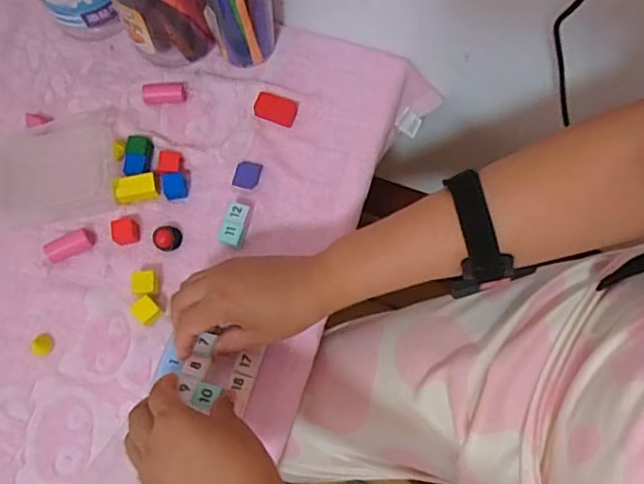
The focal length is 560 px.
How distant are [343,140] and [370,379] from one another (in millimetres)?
247

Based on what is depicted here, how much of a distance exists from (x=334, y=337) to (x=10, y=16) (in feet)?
1.73

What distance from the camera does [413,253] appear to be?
416 mm

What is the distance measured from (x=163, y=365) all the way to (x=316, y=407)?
0.15 m

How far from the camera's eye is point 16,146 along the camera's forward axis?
23.46 inches

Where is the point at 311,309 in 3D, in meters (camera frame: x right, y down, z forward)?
(-0.008, 0.052, 0.434)

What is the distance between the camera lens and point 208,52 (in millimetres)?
638

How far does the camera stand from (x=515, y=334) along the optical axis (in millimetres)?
463

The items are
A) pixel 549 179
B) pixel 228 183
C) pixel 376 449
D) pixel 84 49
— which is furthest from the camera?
pixel 84 49

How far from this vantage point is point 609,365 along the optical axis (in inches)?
14.65

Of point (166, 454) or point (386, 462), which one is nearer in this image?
point (166, 454)

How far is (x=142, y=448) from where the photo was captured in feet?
1.29

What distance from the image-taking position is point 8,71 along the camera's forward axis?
24.70 inches

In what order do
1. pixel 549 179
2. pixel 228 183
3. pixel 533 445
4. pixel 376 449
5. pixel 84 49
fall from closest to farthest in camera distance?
pixel 549 179 < pixel 533 445 < pixel 376 449 < pixel 228 183 < pixel 84 49

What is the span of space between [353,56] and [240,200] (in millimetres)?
215

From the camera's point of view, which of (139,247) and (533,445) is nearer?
(533,445)

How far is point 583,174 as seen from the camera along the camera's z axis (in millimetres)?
353

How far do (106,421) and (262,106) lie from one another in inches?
13.63

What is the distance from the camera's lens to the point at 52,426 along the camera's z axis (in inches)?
20.26

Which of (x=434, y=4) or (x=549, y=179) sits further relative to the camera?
(x=434, y=4)

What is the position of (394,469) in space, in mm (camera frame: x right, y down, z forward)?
(69, 216, 533)

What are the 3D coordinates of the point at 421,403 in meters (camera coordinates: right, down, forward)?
(0.085, 0.138, 0.480)

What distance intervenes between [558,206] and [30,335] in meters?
0.48
